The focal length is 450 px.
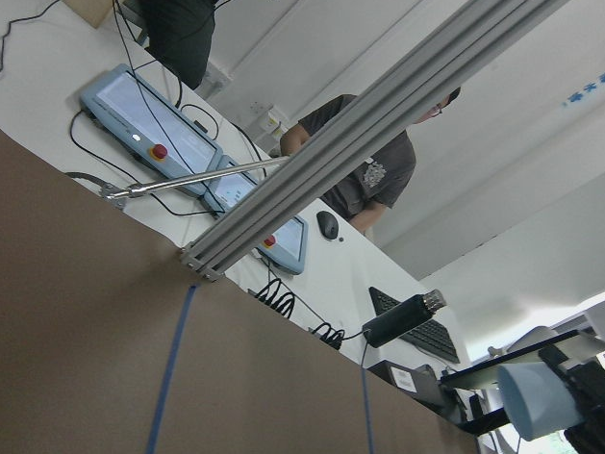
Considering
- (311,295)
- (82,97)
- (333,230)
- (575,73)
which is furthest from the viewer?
(575,73)

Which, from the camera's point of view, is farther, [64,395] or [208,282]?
[208,282]

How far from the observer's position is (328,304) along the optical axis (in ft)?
3.73

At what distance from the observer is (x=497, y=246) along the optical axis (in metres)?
2.33

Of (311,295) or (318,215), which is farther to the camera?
(318,215)

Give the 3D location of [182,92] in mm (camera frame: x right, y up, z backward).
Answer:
(-318, 355, -1184)

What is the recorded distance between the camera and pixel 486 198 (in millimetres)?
2455

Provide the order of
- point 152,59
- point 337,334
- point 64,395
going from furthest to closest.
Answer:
point 152,59, point 337,334, point 64,395

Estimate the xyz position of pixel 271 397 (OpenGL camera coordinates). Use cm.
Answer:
(-4.6, -25.3, -66.4)

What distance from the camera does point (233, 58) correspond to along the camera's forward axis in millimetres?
2391

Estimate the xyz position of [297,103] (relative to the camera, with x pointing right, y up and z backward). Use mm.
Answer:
(-28, 710, -2570)

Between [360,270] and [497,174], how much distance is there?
145.1 centimetres

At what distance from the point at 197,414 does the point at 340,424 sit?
289 millimetres

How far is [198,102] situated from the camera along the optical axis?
1.24 m

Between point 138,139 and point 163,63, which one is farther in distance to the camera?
point 163,63

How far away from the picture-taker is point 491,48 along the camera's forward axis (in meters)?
0.48

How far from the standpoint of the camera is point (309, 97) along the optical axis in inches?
100.33

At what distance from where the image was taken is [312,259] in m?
1.21

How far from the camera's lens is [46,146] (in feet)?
2.48

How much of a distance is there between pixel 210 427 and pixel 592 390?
440 mm

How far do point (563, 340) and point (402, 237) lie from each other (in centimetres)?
186.4

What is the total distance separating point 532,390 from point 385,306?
83.7 cm

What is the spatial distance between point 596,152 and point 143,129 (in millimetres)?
2107
